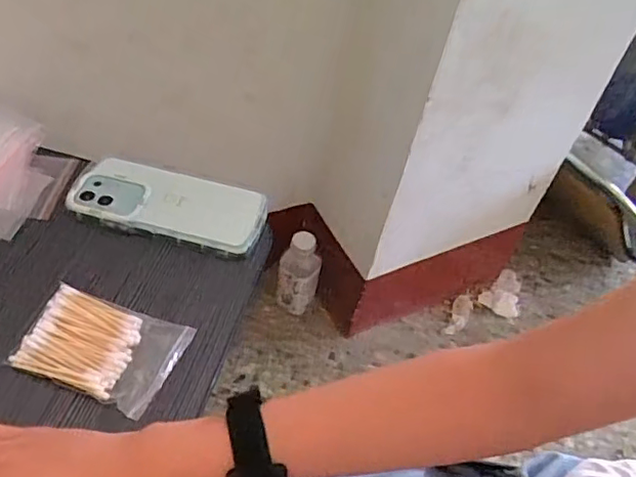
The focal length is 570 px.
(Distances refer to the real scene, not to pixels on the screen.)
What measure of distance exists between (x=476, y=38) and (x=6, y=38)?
1.624 ft

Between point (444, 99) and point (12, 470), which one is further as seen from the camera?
point (444, 99)

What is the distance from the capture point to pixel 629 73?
1098mm

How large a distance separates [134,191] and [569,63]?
55.6 centimetres

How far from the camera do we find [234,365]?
95.2 cm

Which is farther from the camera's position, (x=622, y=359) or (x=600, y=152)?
(x=600, y=152)

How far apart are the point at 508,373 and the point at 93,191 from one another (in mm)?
363

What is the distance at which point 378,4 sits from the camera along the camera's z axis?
67.3cm

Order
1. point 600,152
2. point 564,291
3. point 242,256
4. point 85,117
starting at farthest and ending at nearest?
point 600,152 > point 564,291 > point 85,117 > point 242,256

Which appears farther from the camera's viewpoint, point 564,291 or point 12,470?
point 564,291

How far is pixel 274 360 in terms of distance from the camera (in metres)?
0.963

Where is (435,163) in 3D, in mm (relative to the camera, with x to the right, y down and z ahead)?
(158, -102, 783)

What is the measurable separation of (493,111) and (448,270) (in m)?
0.359

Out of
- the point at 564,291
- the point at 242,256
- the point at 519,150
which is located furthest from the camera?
the point at 564,291

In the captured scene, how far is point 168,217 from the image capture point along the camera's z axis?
486 millimetres

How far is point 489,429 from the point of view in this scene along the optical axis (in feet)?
1.114

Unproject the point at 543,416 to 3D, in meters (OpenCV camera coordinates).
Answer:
(0.126, 0.100, 0.329)

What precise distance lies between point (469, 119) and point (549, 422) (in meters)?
0.472

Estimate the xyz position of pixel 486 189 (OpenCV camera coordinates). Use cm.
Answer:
(25.2, -7.3, 87.3)

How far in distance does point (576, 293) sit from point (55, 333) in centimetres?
102.0

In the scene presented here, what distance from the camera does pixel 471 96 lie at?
68.8cm

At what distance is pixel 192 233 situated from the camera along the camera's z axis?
478mm

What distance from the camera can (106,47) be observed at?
2.101 feet
